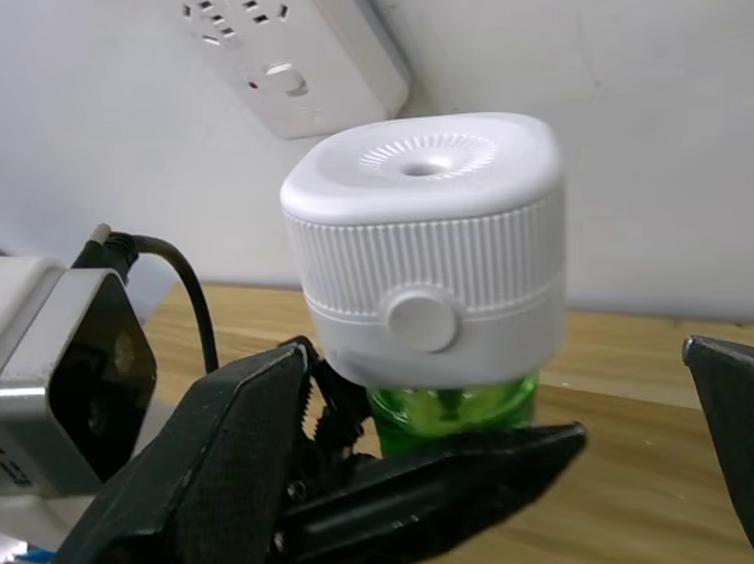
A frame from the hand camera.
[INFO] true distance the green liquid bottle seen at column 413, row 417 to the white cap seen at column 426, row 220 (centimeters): 5.3
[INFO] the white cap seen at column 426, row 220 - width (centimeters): 4.9
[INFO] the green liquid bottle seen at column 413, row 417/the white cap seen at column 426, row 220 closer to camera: white cap
